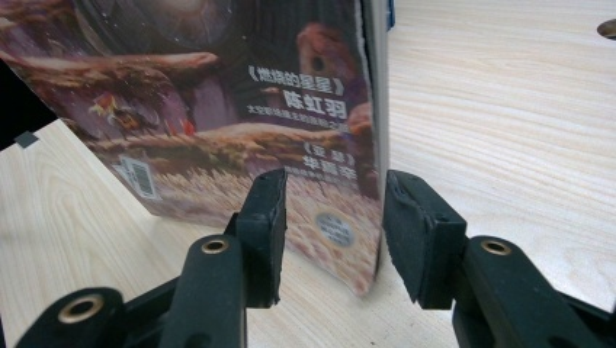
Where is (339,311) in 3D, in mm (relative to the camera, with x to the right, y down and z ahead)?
(18, 76, 174)

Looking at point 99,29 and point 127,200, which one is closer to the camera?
point 99,29

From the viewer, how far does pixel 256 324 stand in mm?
179

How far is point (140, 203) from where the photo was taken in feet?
0.893

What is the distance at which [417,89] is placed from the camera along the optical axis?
29.8 centimetres

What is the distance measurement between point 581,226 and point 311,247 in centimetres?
15.2

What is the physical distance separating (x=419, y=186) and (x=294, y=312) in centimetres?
12.6

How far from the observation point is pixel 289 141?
10.6 cm

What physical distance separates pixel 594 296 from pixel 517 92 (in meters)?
0.175

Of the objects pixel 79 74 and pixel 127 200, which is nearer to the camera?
pixel 79 74

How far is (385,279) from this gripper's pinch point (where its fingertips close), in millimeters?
94

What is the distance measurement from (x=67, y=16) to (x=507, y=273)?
0.495 feet

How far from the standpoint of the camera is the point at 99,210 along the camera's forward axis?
0.277m

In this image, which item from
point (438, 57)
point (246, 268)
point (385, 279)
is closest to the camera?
point (246, 268)

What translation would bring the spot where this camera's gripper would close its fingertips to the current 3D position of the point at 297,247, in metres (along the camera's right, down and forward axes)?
(-0.015, 0.039, 0.081)

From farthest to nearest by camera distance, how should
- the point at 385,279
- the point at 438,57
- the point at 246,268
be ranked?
the point at 438,57 → the point at 385,279 → the point at 246,268

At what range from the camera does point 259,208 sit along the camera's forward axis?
0.075 m

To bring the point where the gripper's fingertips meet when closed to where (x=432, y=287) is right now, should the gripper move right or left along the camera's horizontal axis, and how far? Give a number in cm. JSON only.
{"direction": "right", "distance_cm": 2.0}

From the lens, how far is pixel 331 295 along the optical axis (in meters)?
0.181

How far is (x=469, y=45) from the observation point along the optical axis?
33.0 cm

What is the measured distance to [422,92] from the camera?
294 millimetres

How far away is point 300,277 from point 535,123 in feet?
0.680

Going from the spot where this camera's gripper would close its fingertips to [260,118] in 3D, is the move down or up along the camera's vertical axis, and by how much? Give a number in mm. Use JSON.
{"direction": "up", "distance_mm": 25}

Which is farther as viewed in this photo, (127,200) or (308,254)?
(127,200)

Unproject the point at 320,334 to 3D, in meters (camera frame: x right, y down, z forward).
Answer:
(0.007, 0.086, 0.167)

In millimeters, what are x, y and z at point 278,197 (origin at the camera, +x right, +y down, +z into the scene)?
(-7, 6, 81)

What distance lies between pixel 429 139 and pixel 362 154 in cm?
17.8
